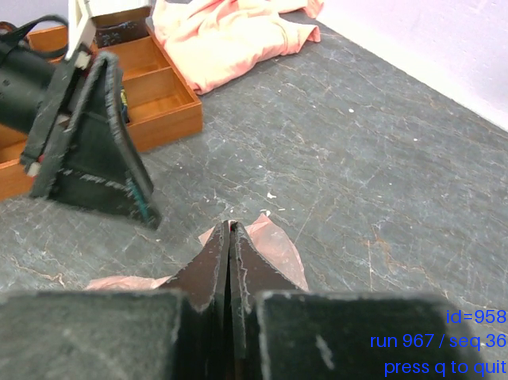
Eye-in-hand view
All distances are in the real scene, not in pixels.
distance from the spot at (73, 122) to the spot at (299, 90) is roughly 400 mm
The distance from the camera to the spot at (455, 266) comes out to 385 mm.
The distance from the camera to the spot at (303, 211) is 408 mm.
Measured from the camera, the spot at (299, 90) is 536 mm away.
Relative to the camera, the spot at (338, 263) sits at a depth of 373 mm.
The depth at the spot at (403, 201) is 429 mm.
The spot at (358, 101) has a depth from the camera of 532 mm.
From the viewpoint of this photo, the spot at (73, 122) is 196 mm away.
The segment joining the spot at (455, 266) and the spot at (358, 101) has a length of 269 mm.
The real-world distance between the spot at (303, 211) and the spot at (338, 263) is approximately 71 mm.
